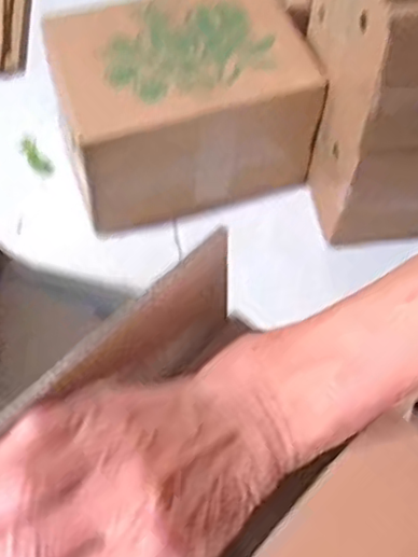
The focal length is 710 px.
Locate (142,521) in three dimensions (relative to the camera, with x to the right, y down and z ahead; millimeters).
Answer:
(-25, 90, 272)

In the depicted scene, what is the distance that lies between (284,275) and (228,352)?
60.7cm

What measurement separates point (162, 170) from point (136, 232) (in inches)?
3.79

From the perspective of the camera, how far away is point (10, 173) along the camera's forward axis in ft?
3.152

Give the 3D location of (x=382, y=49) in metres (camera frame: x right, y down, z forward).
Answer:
(0.160, -0.210, 0.633)

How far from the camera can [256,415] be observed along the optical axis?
1.036 feet

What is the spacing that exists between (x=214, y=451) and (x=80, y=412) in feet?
0.190

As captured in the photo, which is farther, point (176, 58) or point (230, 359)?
point (176, 58)

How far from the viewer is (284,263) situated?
0.931 m

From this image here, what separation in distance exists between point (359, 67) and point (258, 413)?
488 millimetres

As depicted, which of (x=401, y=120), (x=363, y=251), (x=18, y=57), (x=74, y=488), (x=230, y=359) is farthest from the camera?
(x=18, y=57)

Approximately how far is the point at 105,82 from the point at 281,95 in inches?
8.02

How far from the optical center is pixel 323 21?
79.4 cm

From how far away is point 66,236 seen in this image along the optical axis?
890mm

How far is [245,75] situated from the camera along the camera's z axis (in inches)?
32.61

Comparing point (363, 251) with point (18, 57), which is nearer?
point (363, 251)

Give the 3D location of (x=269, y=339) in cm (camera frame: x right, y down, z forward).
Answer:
(2.8, 2.8, 33.0)

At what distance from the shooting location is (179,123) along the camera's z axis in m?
0.786

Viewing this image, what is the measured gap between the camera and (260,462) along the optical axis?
1.022 feet

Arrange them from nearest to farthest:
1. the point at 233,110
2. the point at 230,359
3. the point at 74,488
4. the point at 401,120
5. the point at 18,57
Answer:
the point at 74,488 < the point at 230,359 < the point at 401,120 < the point at 233,110 < the point at 18,57

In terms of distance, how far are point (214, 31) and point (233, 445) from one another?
0.654 meters

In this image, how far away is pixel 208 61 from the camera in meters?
0.798

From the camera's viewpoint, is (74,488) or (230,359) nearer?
(74,488)
